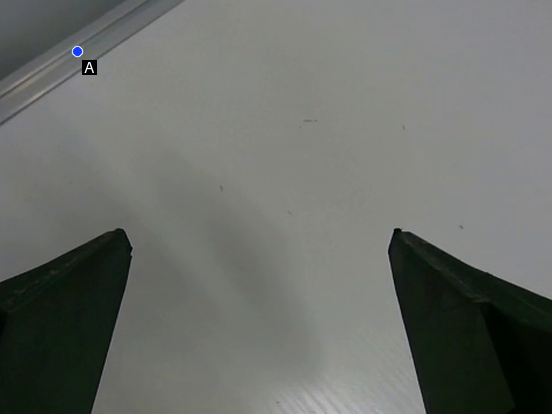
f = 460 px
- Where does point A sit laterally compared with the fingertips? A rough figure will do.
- 13cm to the left.
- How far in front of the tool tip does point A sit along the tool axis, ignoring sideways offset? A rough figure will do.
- 19cm.
